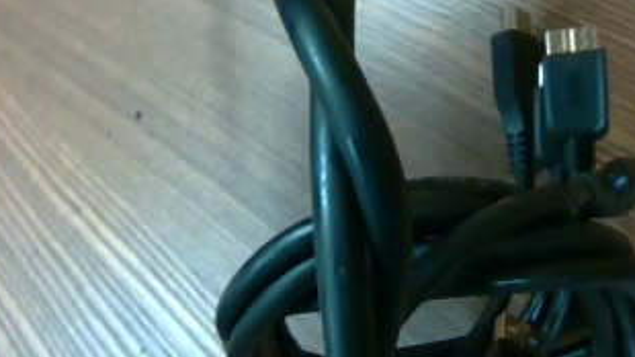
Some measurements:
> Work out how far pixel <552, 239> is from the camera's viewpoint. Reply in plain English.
Pixel <552, 239> sits about 11.8 centimeters away.
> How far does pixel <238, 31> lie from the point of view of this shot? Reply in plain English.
I'd say 28.6 centimeters.
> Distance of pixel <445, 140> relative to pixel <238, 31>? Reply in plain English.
I'd say 10.9 centimeters.
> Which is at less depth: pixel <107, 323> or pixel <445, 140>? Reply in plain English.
Pixel <445, 140> is closest.
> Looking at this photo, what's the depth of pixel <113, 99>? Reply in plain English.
It's 32.6 centimeters away.
